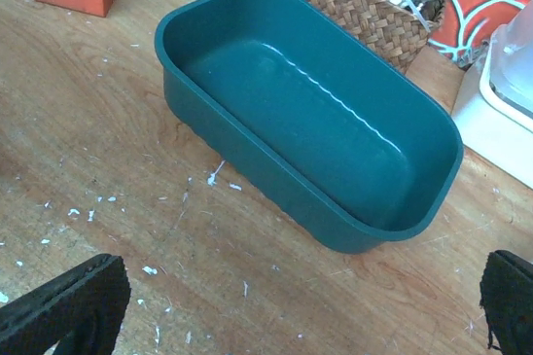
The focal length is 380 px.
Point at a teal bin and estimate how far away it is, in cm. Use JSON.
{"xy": [353, 151], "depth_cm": 35.1}
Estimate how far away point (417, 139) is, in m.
0.352
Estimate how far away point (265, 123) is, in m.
0.335
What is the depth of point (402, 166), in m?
0.359
